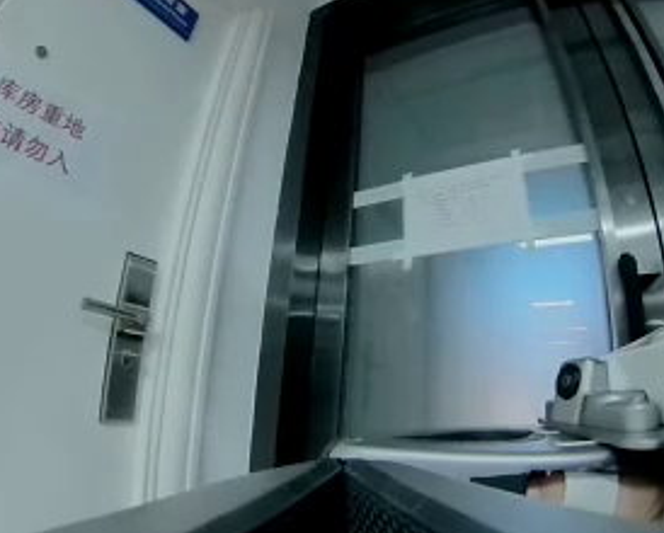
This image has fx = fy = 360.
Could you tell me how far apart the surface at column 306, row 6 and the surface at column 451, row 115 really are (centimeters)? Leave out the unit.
91.7

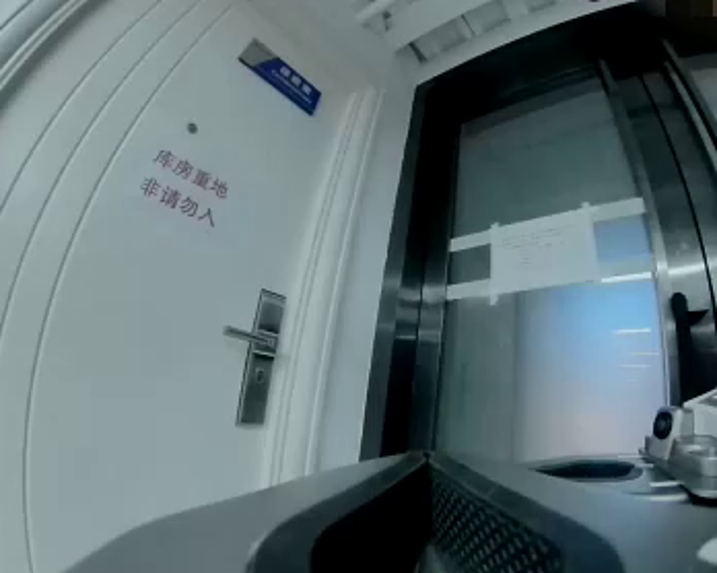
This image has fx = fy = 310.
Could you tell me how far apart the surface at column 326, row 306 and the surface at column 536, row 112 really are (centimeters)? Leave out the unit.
113.0

